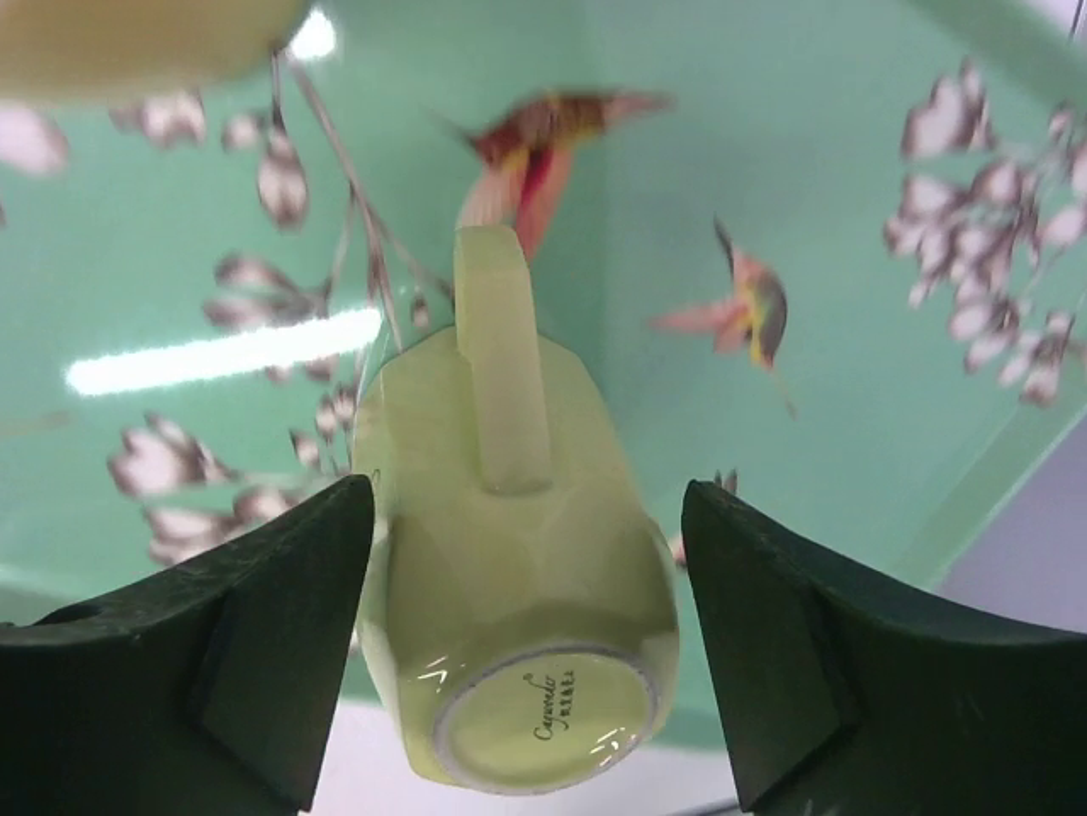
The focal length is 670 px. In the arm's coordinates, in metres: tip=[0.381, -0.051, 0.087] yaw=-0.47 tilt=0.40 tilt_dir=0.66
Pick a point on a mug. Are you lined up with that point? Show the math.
Mug: at (518, 629)
Where the gripper would land: (526, 490)
Error right in the picture ≈ -0.008 m
Error up in the picture ≈ -0.005 m
Picture right, in the arm's axes = (cos(yaw), sin(yaw)) = (cos(-0.47), sin(-0.47)) = (0.892, -0.453)
Picture up, in the arm's axes = (-sin(yaw), cos(yaw)) = (0.453, 0.892)
Move = error right × picture right + error up × picture up = -0.008 × (0.892, -0.453) + (-0.005) × (0.453, 0.892) = (-0.009, -0.001) m
Target = tip + move = (0.381, -0.051) + (-0.009, -0.001) = (0.372, -0.052) m
Length of the move = √((-0.009)² + (-0.001)²) = 0.009 m
Lined up (within 0.02 m)? 0.009 < 0.02, so yes
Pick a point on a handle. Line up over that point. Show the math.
Handle: at (493, 284)
Where the gripper would land: (526, 490)
Error right in the picture ≈ -0.003 m
Error up in the picture ≈ 0.040 m
Picture right, in the arm's axes = (cos(yaw), sin(yaw)) = (cos(-0.47), sin(-0.47)) = (0.892, -0.453)
Picture up, in the arm's axes = (-sin(yaw), cos(yaw)) = (0.453, 0.892)
Move = error right × picture right + error up × picture up = -0.003 × (0.892, -0.453) + 0.040 × (0.453, 0.892) = (0.015, 0.037) m
Target = tip + move = (0.381, -0.051) + (0.015, 0.037) = (0.396, -0.014) m
Length of the move = √(0.015² + 0.037²) = 0.040 m
Already lined up (within 0.02 m)? 0.040 ≥ 0.02, so no
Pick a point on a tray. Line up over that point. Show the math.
Tray: at (182, 381)
Where the gripper would land: (526, 490)
Error right in the picture ≈ -0.093 m
Error up in the picture ≈ -0.005 m (as if seen from straight overhead; perspective puts the point's pixel above the landing spot)
Picture right, in the arm's axes = (cos(yaw), sin(yaw)) = (cos(-0.47), sin(-0.47)) = (0.892, -0.453)
Picture up, in the arm's axes = (-sin(yaw), cos(yaw)) = (0.453, 0.892)
Move = error right × picture right + error up × picture up = -0.093 × (0.892, -0.453) + (-0.005) × (0.453, 0.892) = (-0.085, 0.038) m
Target = tip + move = (0.381, -0.051) + (-0.085, 0.038) = (0.296, -0.013) m
Length of the move = √((-0.085)² + 0.038²) = 0.093 m
Already lined up (within 0.02 m)? 0.093 ≥ 0.02, so no
